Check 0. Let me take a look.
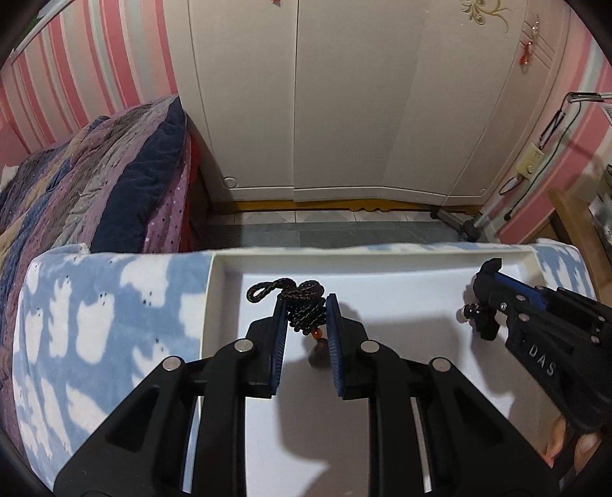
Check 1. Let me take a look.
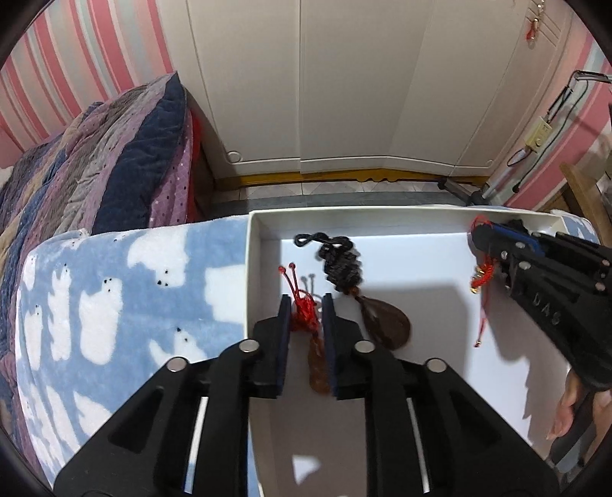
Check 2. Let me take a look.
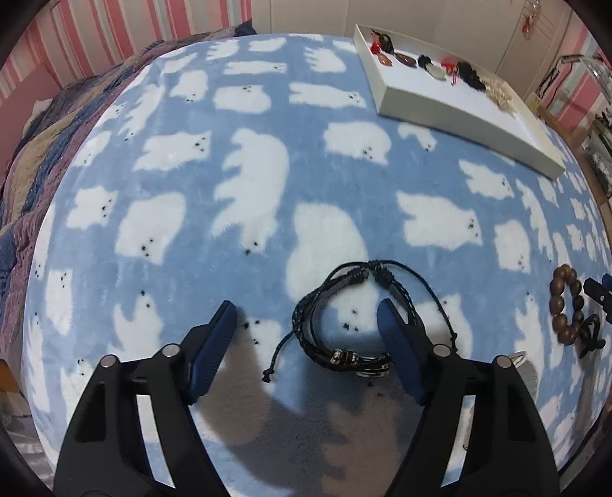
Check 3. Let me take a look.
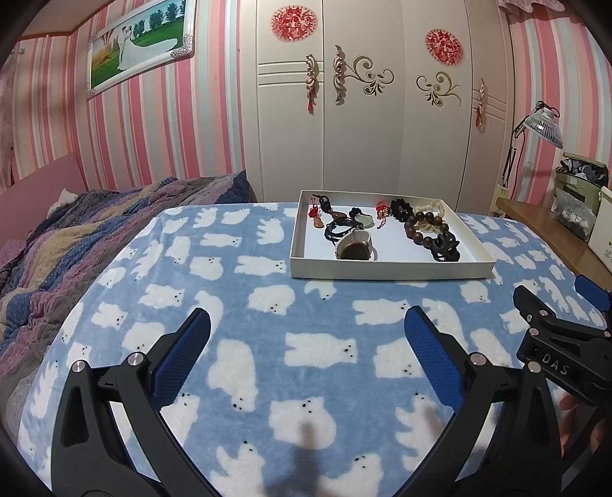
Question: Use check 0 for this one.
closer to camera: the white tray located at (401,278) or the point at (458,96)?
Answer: the white tray located at (401,278)

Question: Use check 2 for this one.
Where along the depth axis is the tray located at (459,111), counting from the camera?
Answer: 6.5 in

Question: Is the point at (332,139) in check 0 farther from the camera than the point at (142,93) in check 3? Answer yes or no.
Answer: no

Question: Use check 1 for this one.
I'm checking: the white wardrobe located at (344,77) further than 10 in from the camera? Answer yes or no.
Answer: yes

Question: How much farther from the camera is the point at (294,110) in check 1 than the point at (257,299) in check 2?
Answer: 24.7 in

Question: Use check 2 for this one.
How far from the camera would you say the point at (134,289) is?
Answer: 4.7 in

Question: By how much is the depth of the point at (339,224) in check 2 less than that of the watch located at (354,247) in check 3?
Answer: 6.7 in

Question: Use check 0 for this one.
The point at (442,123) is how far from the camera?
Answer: 29.0 in

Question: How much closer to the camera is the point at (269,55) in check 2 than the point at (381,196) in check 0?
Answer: 34.6 in

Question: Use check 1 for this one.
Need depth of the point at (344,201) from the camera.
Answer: 43.2 in

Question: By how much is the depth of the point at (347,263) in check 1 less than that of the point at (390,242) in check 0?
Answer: 39.0 in

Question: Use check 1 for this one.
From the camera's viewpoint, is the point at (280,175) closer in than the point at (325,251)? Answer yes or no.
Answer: no

